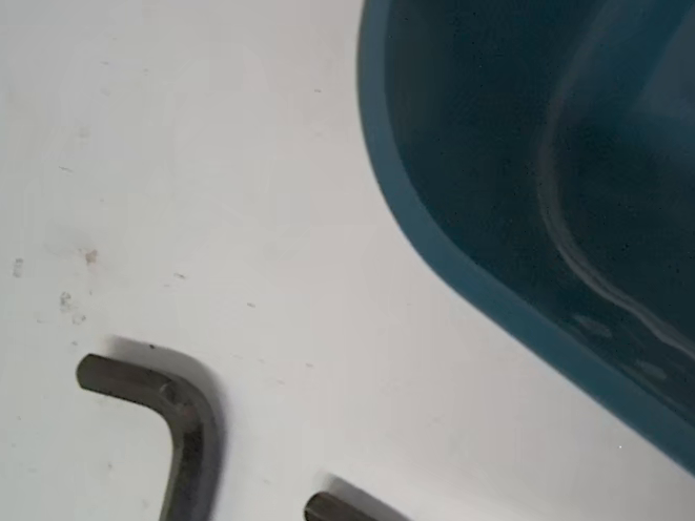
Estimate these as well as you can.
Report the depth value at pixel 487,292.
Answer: 0.111 m.
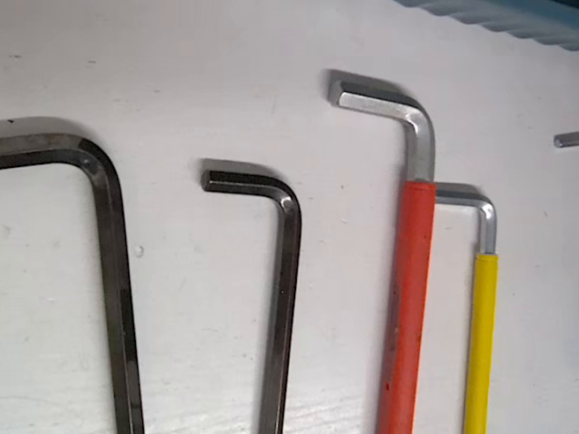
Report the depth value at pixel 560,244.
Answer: 0.310 m.
